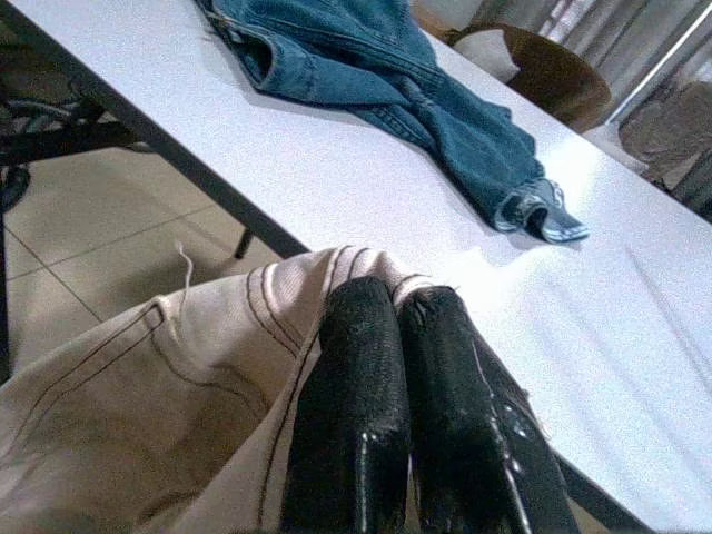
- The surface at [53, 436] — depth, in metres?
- Roughly 0.159m.
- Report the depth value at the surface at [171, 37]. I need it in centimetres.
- That's 33.1cm.
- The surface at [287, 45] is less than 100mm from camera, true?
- no
